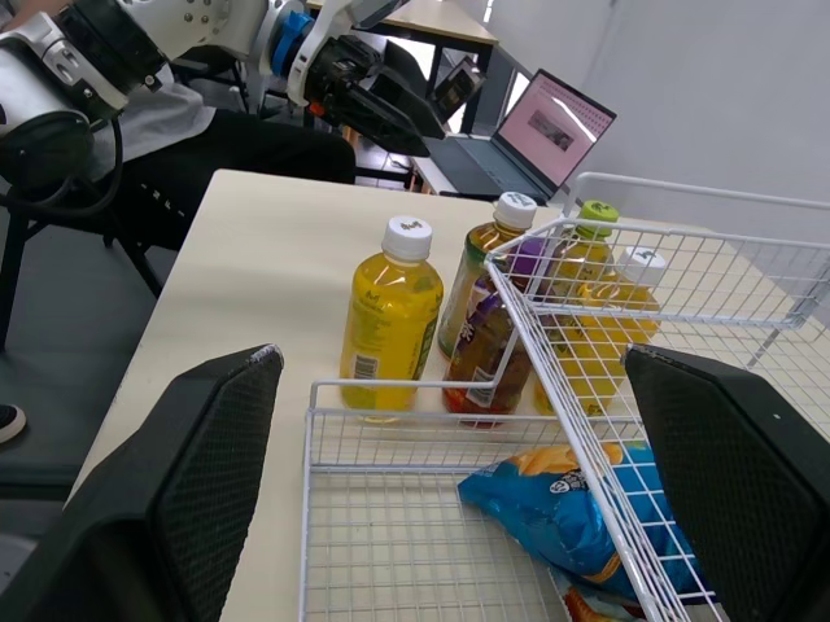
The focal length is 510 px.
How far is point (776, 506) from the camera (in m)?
0.063
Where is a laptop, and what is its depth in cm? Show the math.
Position in the image: (554, 123)
Endpoints: (456, 190), (597, 103)
Size in pixels = √((597 - 456)² + (190 - 103)²) = 166 px
True size ≈ 35.4 cm
Distance from the camera = focal length · true size / size in pixels = 510 · 35.4 / 166 = 108.8 cm
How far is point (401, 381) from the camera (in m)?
0.310
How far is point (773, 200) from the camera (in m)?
0.276
